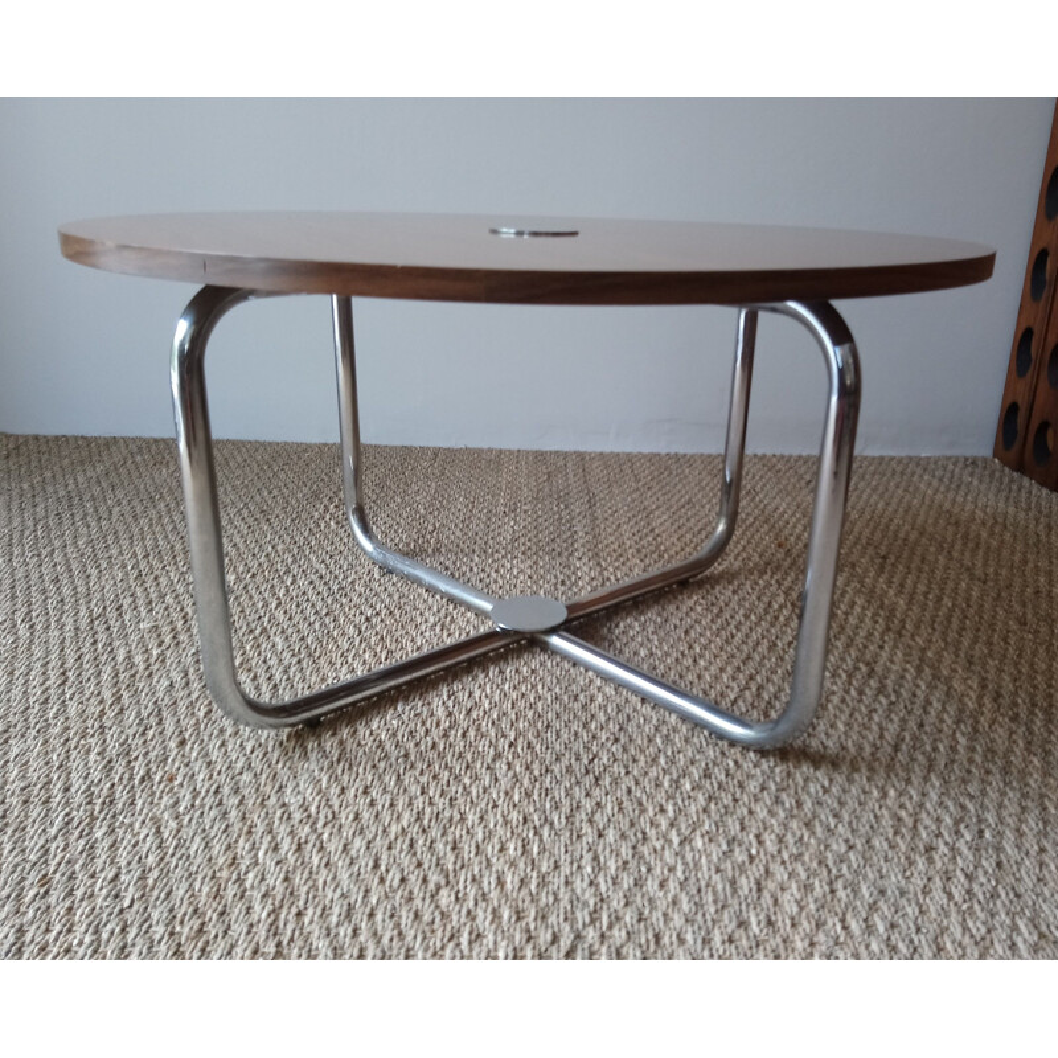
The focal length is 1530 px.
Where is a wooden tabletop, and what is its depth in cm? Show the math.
Position in the image: (516, 259)
Endpoints: (60, 240), (985, 266)
Span in the image = √((985 − 60)² + (266 − 240)²) = 925 px
Physical span ≈ 75.1 cm
Distance = focal length × physical span / span in the image = 1530 × 75.1 / 925 = 124.2 cm
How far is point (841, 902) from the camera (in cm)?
129.2
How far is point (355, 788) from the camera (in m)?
1.42
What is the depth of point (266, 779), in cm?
143.0
